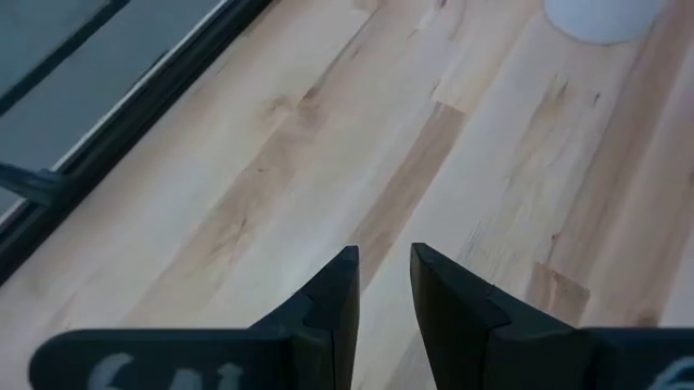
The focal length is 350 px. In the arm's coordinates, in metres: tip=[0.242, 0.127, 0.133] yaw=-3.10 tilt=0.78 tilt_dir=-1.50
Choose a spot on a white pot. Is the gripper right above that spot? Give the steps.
White pot: at (603, 22)
Going straight down, the gripper lands at: (372, 314)
Offset right in the image ≈ 0.200 m
Offset up in the image ≈ 0.230 m
Image right, in the arm's axes = (cos(yaw), sin(yaw)) = (cos(-3.10), sin(-3.10)) = (-0.999, -0.042)
Image up, in the arm's axes = (-sin(yaw), cos(yaw)) = (0.042, -0.999)
Move = offset right * image right + offset up * image up = 0.200 * (-0.999, -0.042) + 0.230 * (0.042, -0.999) = (-0.190, -0.238) m
New position = tip + move = (0.242, 0.127) + (-0.190, -0.238) = (0.052, -0.111) m
Length of the move = sqrt((-0.190)^2 + (-0.238)^2) = 0.305 m
Lined up (within 0.02 m)? 0.305 >= 0.02, so no
